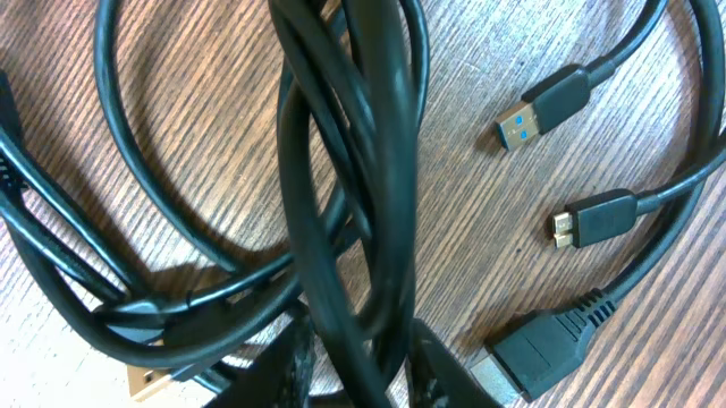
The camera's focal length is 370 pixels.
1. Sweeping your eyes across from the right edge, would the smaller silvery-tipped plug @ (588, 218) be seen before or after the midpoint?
before
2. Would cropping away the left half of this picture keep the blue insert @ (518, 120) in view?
yes
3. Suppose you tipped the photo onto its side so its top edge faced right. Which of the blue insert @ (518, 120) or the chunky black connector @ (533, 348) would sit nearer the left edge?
the chunky black connector
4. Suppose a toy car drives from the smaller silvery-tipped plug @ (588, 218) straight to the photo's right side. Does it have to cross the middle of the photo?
no
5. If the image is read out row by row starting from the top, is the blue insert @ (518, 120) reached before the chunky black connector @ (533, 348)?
yes
